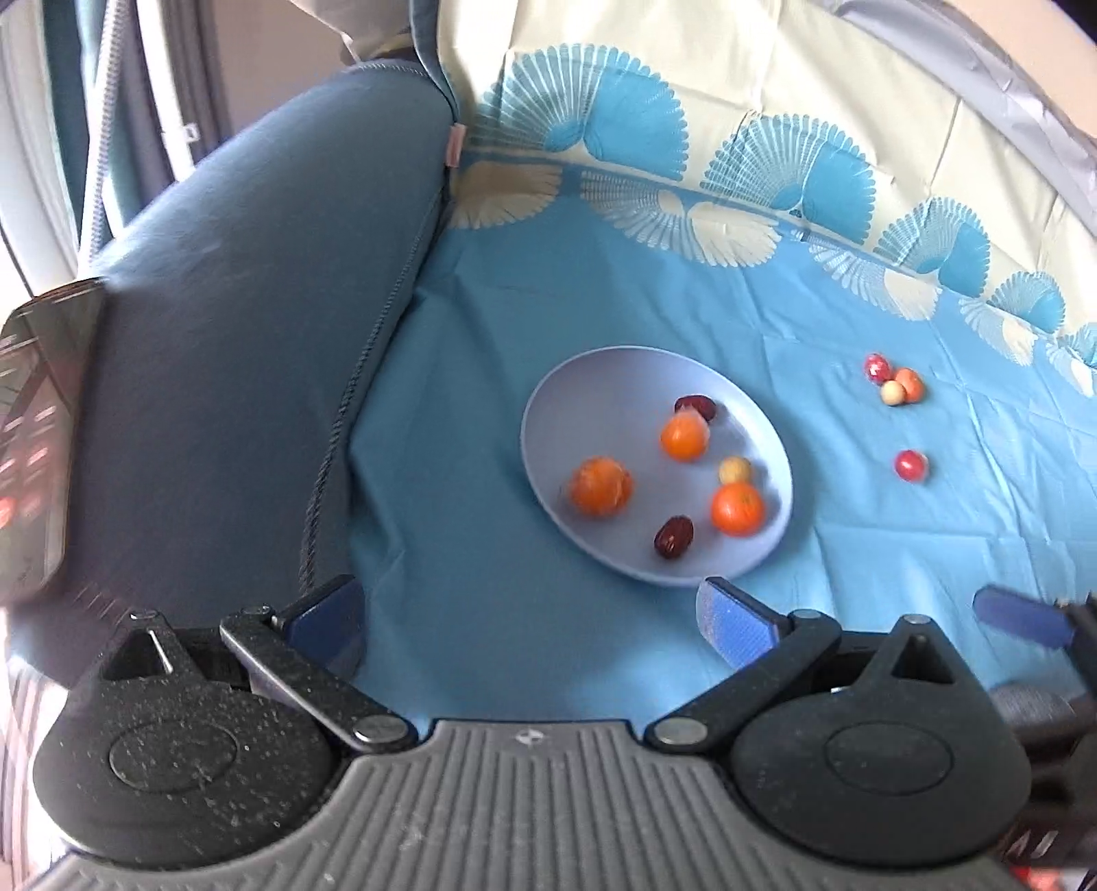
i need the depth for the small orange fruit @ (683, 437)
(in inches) 14.0 in
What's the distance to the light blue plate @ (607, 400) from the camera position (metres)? 0.386 m
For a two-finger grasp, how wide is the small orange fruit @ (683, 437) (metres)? 0.035 m
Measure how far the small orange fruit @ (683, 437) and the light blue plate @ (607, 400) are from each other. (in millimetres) 66 mm
